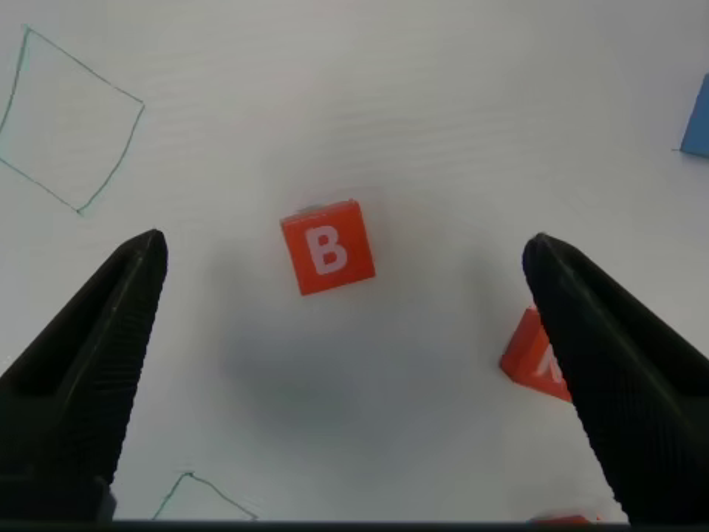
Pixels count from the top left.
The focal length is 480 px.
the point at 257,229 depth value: 18.8cm
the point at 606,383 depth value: 9.0cm
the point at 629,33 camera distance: 19.0cm
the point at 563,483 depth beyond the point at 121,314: 14.2cm
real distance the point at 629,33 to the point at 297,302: 16.4cm
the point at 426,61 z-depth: 18.3cm
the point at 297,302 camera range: 19.6cm
